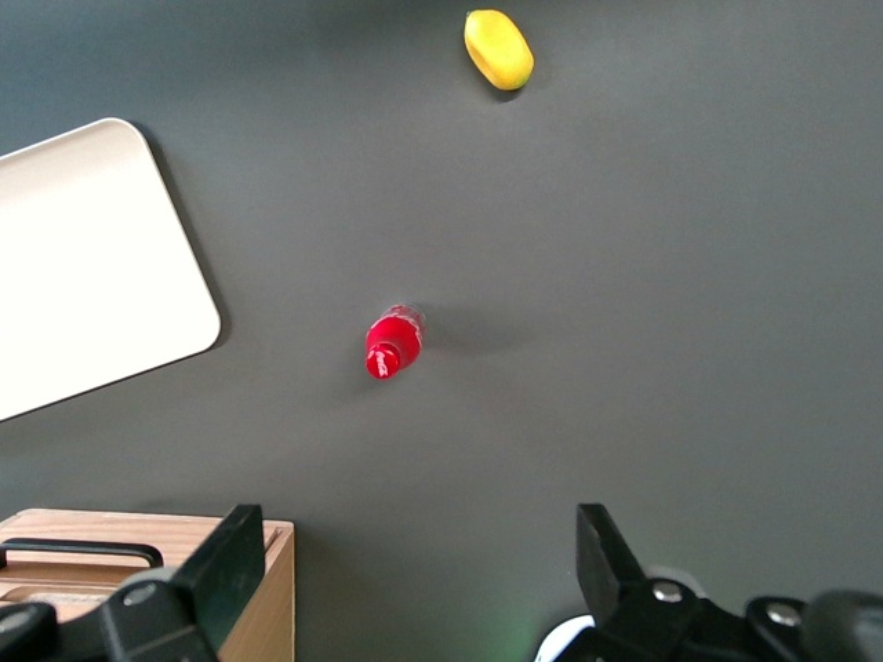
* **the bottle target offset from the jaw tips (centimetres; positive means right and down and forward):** (-4.0, -0.4, 31.9)
